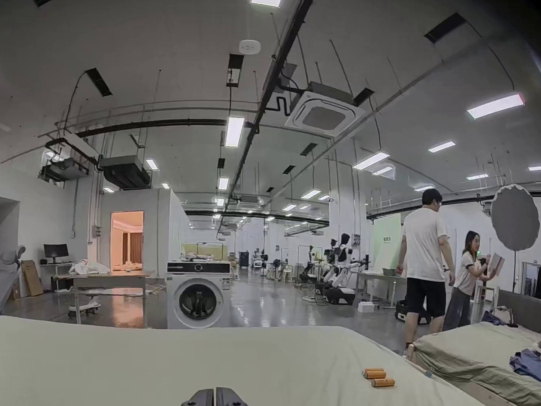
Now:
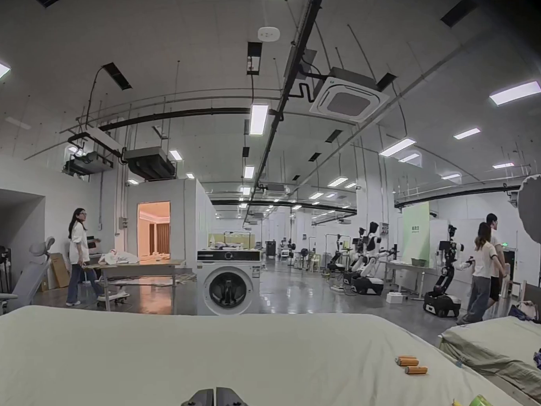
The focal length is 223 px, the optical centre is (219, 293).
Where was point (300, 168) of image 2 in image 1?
[275, 180]
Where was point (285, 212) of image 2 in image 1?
[259, 223]
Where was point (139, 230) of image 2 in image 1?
[113, 239]
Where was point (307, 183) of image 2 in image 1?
[280, 195]
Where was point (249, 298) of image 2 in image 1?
[219, 310]
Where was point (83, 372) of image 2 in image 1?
[48, 388]
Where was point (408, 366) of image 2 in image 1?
[375, 379]
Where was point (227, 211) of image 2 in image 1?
[201, 221]
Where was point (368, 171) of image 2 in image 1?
[341, 183]
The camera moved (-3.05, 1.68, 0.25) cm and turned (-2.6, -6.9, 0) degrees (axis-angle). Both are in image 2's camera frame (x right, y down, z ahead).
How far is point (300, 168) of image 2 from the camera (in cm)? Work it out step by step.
Match in image 1: (275, 180)
Lens distortion: too large to triangulate
Depth by eye ≈ 760.5 cm
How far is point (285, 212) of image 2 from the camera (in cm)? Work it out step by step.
Match in image 1: (259, 223)
Lens distortion: too large to triangulate
Depth by eye ≈ 744.2 cm
